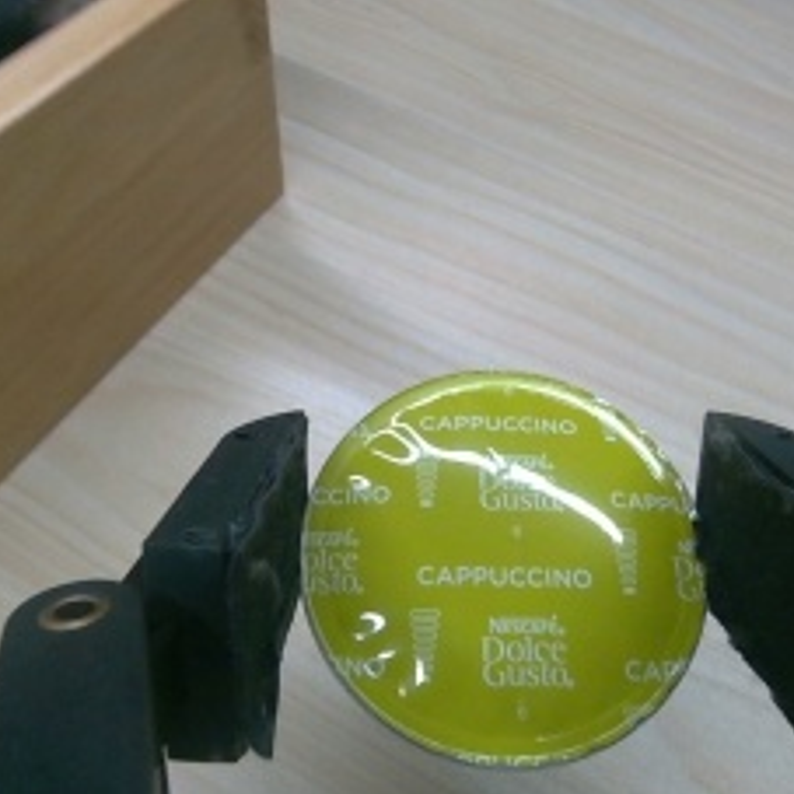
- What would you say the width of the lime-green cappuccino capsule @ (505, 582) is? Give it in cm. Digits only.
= 4.4
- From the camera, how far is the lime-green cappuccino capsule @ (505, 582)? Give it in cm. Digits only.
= 8.3
